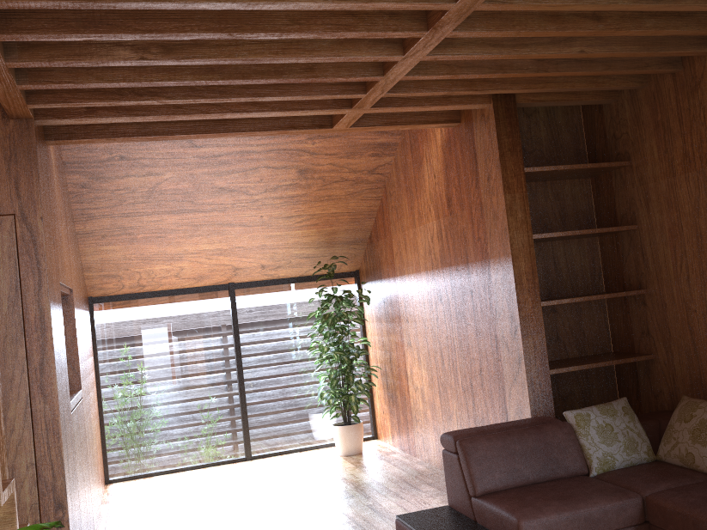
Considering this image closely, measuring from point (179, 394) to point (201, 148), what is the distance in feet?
7.76

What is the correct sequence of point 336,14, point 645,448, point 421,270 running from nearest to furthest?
point 336,14 → point 645,448 → point 421,270

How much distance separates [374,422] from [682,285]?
3.54 meters

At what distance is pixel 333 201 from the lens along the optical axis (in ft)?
20.1

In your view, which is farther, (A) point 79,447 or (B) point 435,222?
(B) point 435,222

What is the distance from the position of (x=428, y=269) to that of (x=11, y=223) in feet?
9.31

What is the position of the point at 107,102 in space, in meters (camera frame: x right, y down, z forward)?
(-1.11, -0.73, 3.44)

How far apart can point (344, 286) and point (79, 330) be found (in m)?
2.62

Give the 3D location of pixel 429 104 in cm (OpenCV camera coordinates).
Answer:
(42, -88, 415)

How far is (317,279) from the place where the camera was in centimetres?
651

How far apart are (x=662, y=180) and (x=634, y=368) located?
3.81 feet

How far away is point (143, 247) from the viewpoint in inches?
238

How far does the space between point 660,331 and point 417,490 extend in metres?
1.86

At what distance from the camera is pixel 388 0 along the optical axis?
2.63 m

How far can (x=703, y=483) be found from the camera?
11.0 feet

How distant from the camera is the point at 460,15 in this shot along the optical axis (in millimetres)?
2828

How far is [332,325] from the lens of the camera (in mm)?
6287

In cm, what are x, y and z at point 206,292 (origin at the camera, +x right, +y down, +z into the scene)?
(-129, 24, 671)

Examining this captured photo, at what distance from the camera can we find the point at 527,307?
4.20 m

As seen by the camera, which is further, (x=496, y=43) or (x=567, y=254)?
(x=567, y=254)

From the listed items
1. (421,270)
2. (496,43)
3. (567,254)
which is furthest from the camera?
(421,270)

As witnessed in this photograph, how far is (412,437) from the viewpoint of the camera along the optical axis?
239 inches
